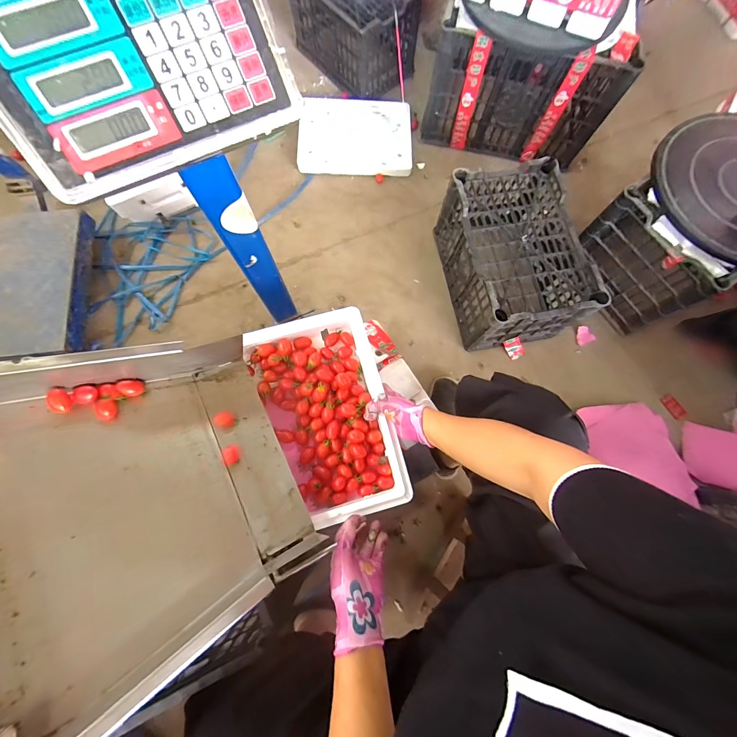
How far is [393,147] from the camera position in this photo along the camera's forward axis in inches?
39.59

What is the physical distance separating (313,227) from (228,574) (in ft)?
2.819

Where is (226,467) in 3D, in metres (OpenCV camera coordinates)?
(-0.210, 0.147, 0.482)

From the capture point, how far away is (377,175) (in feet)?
3.254

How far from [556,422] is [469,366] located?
0.481 meters

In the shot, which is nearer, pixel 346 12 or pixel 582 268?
pixel 582 268

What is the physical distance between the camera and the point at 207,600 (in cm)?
41.9

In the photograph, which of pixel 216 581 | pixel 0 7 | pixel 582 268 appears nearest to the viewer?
pixel 0 7

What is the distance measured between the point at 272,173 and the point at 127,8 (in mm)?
827

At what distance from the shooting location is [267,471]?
0.496m

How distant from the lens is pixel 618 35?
2.392 ft

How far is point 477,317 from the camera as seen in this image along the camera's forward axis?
803 mm

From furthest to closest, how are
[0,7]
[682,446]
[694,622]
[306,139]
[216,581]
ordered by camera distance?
[306,139] → [682,446] → [216,581] → [0,7] → [694,622]

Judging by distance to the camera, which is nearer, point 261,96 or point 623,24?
point 261,96

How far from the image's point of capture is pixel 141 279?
91.6 cm

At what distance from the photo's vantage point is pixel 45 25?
9.83 inches

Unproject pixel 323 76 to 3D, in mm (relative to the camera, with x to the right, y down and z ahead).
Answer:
(-147, -961, 1072)

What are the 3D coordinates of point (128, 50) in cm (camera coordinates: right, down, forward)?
(-19.6, -26.0, 26.6)

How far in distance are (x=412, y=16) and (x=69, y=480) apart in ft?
4.442

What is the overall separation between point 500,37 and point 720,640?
1.100 metres

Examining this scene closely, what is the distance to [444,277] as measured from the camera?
92.6 cm

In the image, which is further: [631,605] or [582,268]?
[582,268]

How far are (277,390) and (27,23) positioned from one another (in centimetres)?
46.1
